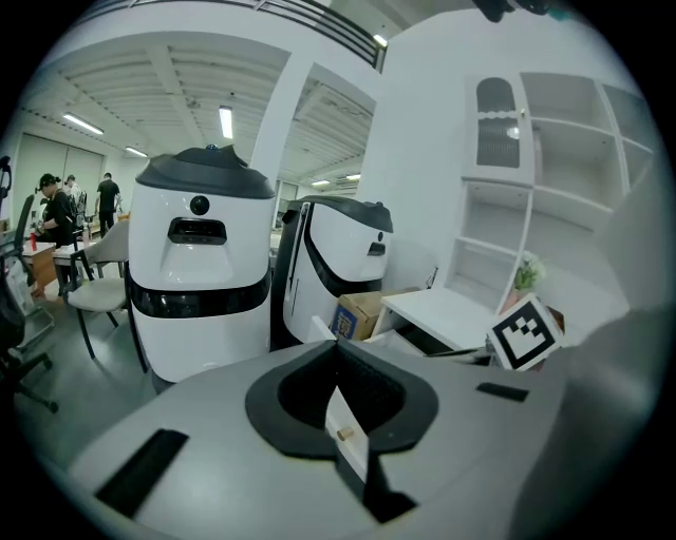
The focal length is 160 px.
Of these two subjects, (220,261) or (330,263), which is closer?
(220,261)

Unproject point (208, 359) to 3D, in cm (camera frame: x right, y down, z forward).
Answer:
(-47.7, 34.9, 45.0)

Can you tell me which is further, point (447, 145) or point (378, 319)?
point (447, 145)

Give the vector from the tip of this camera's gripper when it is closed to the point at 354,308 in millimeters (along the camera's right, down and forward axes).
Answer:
(53, 89, 410)

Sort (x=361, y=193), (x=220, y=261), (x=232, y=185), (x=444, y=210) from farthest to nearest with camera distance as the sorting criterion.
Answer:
(x=361, y=193)
(x=444, y=210)
(x=220, y=261)
(x=232, y=185)

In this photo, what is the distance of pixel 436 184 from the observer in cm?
82.1

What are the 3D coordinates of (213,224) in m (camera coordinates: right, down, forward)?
(-0.348, -0.120, 0.381)

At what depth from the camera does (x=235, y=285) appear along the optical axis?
0.468 m

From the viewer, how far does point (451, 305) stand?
486 mm

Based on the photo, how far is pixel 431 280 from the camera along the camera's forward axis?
0.847m

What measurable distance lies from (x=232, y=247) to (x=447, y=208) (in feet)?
3.463

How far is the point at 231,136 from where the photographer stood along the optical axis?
79.03 inches

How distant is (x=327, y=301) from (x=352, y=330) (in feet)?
0.906

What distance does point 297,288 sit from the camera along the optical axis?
2.833ft

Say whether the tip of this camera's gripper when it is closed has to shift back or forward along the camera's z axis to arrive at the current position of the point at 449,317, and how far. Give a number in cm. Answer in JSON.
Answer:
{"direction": "forward", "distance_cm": 27.9}

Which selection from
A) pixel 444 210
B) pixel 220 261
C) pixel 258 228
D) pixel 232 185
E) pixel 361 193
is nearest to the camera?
pixel 232 185

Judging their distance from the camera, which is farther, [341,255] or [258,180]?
[341,255]

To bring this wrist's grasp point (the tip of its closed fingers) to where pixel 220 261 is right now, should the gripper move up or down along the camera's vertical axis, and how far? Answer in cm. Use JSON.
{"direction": "up", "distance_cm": 6.9}

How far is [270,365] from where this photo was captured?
72mm

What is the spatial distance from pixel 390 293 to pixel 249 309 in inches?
22.81

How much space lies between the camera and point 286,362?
7.7 cm

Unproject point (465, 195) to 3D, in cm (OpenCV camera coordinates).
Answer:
(54.2, -29.8, 52.9)

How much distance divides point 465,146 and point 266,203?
856 millimetres

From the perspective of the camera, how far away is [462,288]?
70.1cm

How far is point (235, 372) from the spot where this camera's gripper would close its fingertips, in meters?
0.075

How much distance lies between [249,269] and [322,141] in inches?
128.69

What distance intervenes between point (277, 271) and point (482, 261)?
121.6cm
